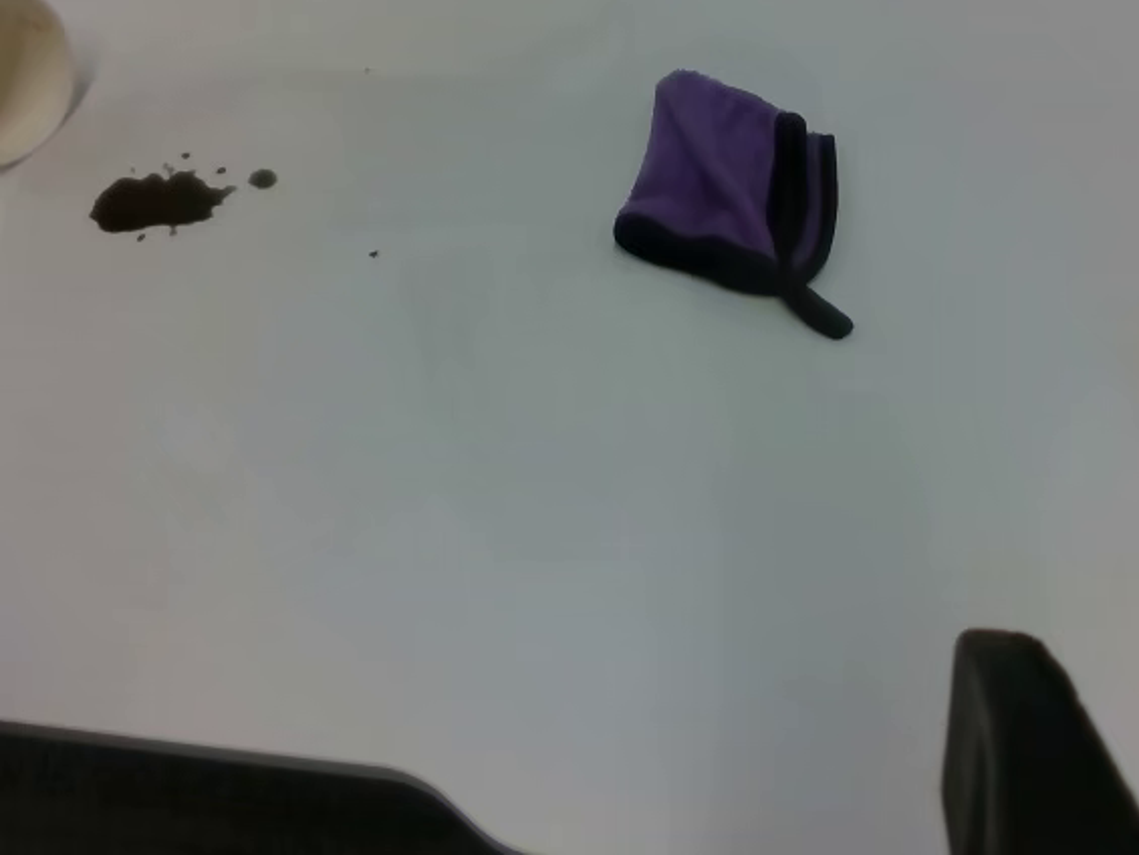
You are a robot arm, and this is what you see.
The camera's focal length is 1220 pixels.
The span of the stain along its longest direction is 6.6cm.
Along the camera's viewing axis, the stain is 61.3cm out.
